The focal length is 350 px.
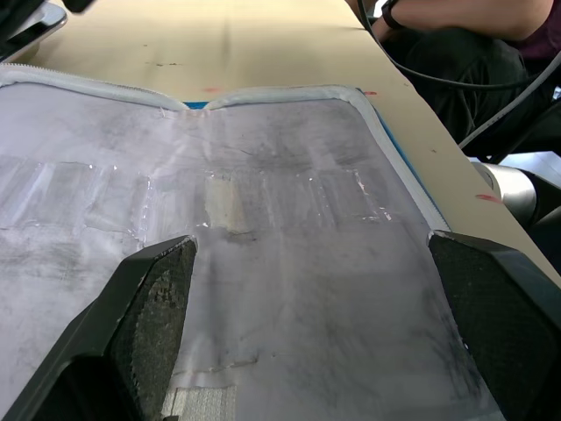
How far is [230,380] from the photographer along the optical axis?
82 mm

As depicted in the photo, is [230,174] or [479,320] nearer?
[479,320]

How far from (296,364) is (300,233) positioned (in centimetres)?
4.2

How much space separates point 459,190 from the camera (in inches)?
5.63

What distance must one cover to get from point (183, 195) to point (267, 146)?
1.77 inches

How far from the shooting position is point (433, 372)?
0.083 metres

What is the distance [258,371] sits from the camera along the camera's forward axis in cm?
8.4

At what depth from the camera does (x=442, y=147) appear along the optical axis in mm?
168

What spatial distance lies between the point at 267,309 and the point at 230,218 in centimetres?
3.6

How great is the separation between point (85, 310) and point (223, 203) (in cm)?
6.6

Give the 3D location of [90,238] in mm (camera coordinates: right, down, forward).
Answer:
(-59, 9, 108)

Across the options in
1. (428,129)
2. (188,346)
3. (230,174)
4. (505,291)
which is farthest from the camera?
(428,129)

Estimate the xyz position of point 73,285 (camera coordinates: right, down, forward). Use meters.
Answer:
(-0.058, 0.021, 0.096)

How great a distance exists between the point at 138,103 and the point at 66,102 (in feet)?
0.107

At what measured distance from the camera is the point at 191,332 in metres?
0.089

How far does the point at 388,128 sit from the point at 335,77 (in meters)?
0.069

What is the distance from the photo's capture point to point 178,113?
0.563ft

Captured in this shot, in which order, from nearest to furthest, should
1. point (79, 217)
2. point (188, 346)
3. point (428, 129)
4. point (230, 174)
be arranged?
point (188, 346)
point (79, 217)
point (230, 174)
point (428, 129)

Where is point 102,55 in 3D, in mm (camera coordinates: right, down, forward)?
(-121, -105, 234)

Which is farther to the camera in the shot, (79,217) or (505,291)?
(79,217)

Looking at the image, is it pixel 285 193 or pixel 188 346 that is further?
pixel 285 193

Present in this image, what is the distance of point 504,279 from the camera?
2.63 inches

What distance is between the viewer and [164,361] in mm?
73
